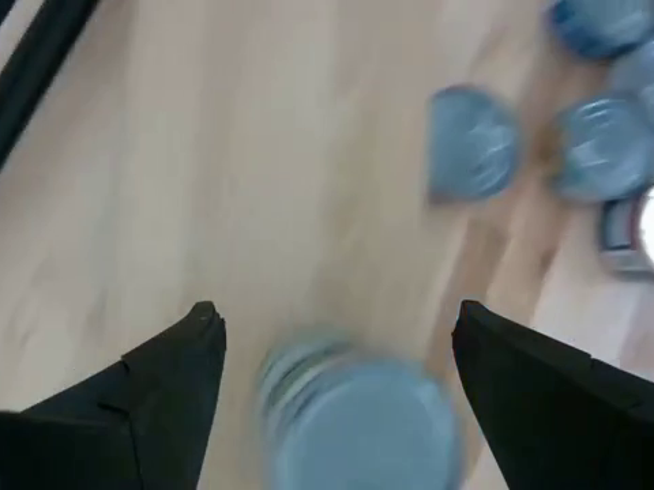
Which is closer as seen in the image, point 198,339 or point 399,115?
point 198,339

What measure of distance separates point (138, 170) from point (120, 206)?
23mm

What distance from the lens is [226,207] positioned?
0.868 ft

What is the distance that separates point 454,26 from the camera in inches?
14.19

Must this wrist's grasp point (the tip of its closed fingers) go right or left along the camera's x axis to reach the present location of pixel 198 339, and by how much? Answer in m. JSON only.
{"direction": "left", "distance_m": 0.027}

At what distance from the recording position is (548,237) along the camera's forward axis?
37.3 centimetres

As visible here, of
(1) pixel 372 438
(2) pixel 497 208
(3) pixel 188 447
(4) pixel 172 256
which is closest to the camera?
(3) pixel 188 447

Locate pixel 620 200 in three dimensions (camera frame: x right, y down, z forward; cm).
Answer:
(23.1, -3.5, 36.3)

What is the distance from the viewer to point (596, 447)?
6.4 cm

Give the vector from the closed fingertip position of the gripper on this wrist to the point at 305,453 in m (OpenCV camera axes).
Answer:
(-0.012, 0.072, 0.083)

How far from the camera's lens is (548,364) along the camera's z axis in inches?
2.91

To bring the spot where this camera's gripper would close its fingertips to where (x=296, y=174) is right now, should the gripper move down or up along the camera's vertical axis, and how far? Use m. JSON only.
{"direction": "up", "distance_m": 0.064}

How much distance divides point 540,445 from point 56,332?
0.927 feet

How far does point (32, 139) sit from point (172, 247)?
12.3 cm

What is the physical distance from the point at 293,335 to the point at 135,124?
15.9 centimetres

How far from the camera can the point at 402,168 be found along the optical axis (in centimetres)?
29.4

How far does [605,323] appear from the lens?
38.3cm

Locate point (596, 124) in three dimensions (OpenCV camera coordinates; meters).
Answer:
(0.206, -0.093, 0.352)

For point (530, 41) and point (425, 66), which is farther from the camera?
point (530, 41)

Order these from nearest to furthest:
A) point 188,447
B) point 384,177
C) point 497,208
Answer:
1. point 188,447
2. point 384,177
3. point 497,208

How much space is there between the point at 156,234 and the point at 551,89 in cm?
33.7

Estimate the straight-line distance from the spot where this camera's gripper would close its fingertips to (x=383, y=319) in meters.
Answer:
0.18

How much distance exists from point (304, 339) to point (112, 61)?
220 mm

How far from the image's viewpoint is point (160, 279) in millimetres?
253

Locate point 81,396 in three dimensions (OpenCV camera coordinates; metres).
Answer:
(-0.035, 0.022, 0.060)

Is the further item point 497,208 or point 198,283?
point 497,208

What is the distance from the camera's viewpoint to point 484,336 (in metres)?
0.09
